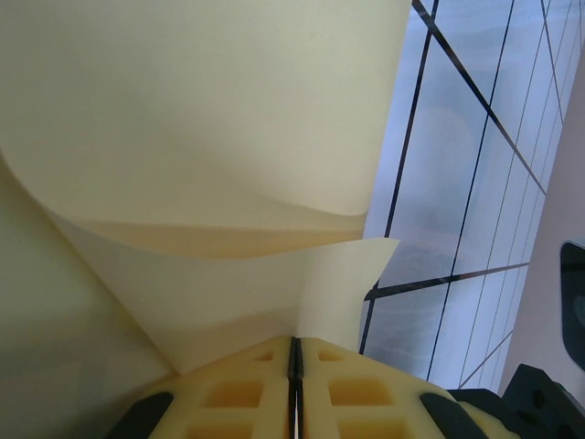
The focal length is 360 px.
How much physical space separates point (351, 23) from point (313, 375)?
0.09 m

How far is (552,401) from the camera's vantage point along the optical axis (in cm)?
12.4

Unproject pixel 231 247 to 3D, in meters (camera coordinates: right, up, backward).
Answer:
(-0.012, -0.005, -0.077)

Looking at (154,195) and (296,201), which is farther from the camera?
(296,201)

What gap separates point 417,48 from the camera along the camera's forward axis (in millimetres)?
124

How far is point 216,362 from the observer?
76 millimetres

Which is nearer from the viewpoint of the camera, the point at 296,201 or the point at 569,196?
the point at 296,201

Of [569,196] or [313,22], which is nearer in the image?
[313,22]

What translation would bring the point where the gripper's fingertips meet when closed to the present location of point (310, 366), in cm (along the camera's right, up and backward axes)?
(0.3, 0.5, 2.0)

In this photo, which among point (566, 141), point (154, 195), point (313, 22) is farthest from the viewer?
point (566, 141)

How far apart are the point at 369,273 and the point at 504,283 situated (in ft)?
1.03

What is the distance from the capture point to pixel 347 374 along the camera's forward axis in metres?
0.07

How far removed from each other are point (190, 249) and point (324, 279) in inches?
1.87

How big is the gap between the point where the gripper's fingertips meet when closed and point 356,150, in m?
0.06

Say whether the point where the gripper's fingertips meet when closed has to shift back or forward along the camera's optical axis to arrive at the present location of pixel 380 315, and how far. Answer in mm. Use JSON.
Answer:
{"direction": "forward", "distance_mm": 51}

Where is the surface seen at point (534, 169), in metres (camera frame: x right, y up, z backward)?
(0.258, 0.055, -0.379)

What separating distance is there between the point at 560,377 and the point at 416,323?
51.9 centimetres

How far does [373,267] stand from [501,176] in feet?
0.63

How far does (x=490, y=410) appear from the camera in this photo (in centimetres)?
11.8

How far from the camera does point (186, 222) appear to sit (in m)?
0.07

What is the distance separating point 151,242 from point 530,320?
0.64m

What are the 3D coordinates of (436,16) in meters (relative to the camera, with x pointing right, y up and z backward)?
(0.053, 0.075, -0.131)

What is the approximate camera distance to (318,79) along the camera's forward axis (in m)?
0.09

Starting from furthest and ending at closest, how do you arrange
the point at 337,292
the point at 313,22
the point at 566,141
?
the point at 566,141, the point at 337,292, the point at 313,22

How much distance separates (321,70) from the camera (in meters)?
0.09

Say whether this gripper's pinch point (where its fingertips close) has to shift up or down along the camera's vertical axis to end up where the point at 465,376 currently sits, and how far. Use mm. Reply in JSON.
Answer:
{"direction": "down", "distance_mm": 100}

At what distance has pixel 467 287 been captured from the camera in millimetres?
250
